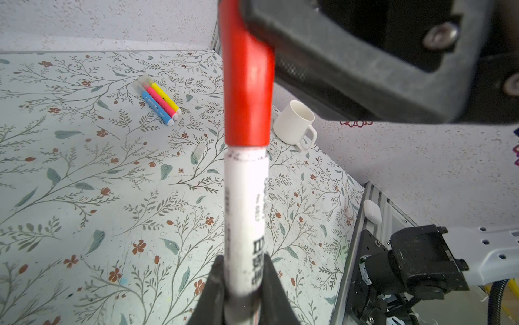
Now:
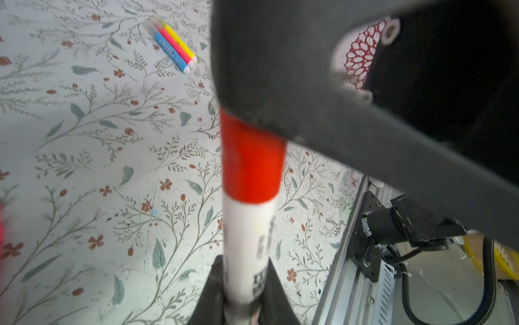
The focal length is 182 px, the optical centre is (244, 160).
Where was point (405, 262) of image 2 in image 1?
[415, 313]
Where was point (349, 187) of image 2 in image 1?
[343, 227]
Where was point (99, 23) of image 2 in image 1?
[89, 88]
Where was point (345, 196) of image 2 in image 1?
[340, 238]
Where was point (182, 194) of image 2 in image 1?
[156, 256]
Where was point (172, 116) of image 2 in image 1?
[152, 170]
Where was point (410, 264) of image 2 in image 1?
[420, 315]
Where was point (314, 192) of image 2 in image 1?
[305, 237]
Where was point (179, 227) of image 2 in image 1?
[150, 297]
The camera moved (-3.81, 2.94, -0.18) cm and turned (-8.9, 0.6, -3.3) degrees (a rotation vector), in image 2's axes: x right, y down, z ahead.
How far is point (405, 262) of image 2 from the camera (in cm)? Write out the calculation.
In image 1: (415, 313)
Lens distortion: small, but non-square pixels can throw off triangulation
Estimated depth ≈ 40.8 cm
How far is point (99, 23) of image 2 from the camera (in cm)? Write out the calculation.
In image 1: (89, 88)
Lens distortion: small, but non-square pixels can throw off triangulation
Estimated depth ≈ 33.5 cm
